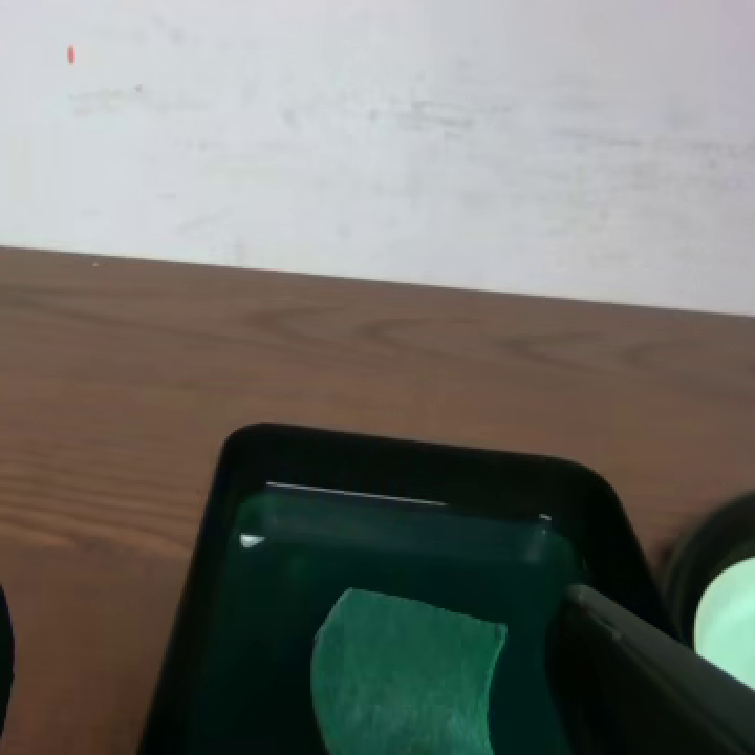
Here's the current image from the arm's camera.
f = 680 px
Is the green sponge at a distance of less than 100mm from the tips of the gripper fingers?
no
